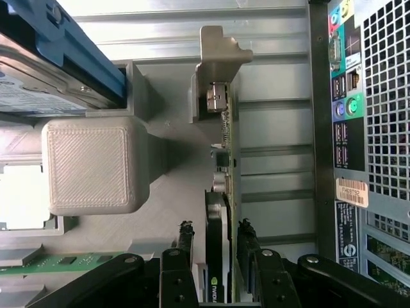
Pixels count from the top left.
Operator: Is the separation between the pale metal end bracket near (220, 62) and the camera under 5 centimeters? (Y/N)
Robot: N
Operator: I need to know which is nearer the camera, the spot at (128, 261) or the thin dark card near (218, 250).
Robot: The spot at (128, 261)
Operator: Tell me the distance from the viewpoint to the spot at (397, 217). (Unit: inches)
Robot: Approximately 6 inches
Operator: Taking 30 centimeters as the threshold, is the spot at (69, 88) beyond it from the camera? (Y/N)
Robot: N
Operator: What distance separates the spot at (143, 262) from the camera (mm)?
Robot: Approximately 96 millimeters
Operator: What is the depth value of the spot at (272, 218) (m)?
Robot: Approximately 0.22 meters
